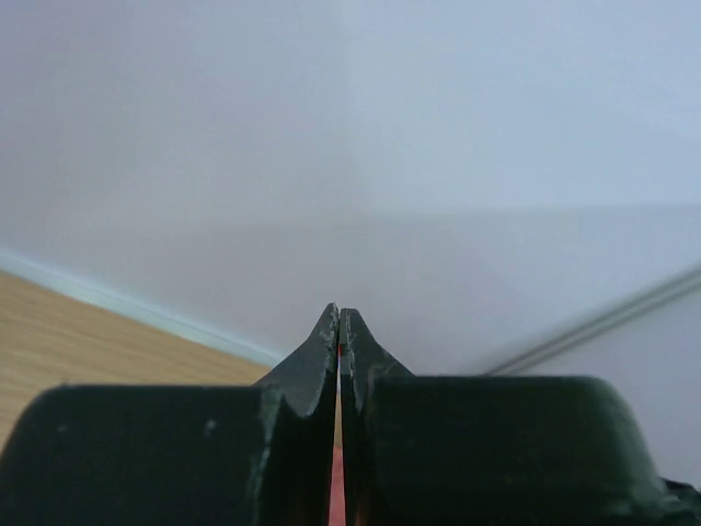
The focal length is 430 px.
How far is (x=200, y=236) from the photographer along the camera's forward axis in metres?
0.628

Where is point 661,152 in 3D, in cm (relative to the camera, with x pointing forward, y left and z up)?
(58.9, -42.9, 15.6)

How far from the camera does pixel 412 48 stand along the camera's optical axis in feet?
1.513

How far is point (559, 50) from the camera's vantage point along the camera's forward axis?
477 millimetres

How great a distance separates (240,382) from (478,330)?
473mm

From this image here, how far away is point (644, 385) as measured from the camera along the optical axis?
782 millimetres

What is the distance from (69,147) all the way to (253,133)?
222 millimetres

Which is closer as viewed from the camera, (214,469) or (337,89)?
(214,469)

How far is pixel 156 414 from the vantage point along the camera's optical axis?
0.032 m

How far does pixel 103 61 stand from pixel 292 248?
0.331 m

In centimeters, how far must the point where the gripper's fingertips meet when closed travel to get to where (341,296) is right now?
60.4

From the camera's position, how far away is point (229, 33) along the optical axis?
0.435 metres

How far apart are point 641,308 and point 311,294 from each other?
2.147ft

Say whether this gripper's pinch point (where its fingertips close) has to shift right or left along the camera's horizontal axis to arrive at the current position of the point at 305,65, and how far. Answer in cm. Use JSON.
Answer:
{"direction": "left", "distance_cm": 4.7}

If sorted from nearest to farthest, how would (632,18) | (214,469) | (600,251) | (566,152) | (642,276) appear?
(214,469) → (632,18) → (566,152) → (600,251) → (642,276)

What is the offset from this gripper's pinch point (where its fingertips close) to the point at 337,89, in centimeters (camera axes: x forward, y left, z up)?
(33.7, 1.2, 21.8)

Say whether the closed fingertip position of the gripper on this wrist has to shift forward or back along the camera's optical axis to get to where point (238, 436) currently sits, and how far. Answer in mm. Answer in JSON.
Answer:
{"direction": "back", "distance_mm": 117}

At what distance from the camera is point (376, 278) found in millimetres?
725

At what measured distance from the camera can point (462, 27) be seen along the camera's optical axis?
0.450 m

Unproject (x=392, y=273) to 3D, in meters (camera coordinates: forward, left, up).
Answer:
(0.719, -0.069, -0.013)

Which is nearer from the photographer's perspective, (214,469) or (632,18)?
(214,469)

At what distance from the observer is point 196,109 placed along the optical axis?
1.610 feet

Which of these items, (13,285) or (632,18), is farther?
(13,285)

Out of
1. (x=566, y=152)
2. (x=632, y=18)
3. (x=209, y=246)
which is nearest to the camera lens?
(x=632, y=18)

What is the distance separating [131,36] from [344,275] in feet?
1.413

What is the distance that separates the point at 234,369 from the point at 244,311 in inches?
4.70

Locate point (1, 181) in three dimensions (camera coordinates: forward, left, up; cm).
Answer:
(53.8, 44.3, 10.6)
